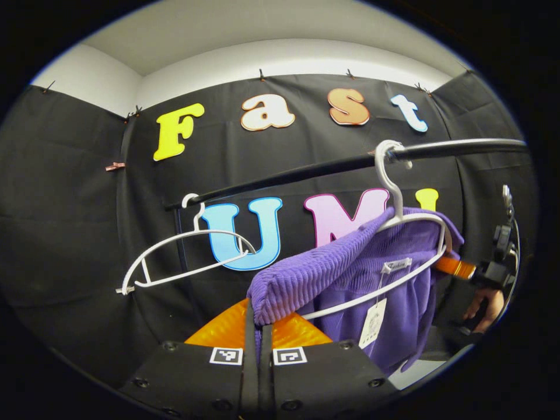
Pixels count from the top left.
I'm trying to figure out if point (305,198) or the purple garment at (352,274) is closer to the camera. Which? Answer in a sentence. Of the two, point (305,198) and the purple garment at (352,274), the one nearest the camera is the purple garment at (352,274).
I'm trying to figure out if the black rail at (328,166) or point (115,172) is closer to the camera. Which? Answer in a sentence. Of the two, the black rail at (328,166) and point (115,172), the one nearest the camera is the black rail at (328,166).
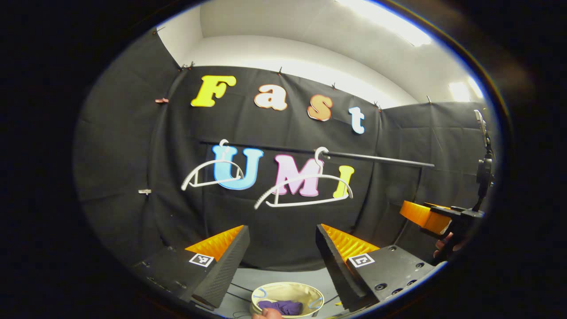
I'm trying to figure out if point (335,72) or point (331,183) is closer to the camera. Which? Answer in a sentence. Of the two, point (335,72) and point (331,183), the one nearest the camera is point (331,183).
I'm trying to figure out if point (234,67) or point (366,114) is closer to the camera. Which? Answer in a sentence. Of the two, point (234,67) and point (366,114), the one nearest the camera is point (234,67).
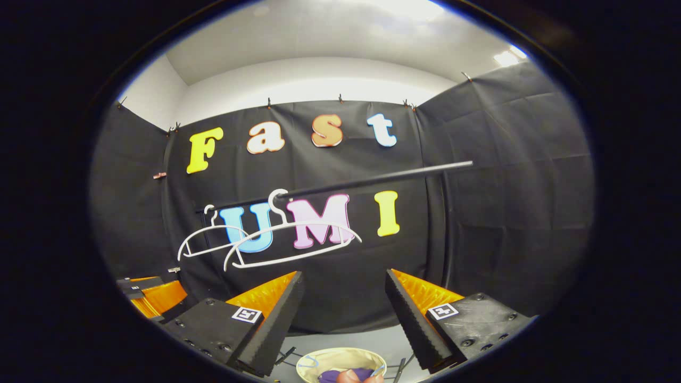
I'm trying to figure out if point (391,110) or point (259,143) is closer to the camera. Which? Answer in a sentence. Of the two, point (391,110) and point (259,143), the one nearest the camera is point (259,143).
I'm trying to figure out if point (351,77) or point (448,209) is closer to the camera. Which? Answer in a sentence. Of the two, point (351,77) and point (448,209), the one nearest the camera is point (448,209).
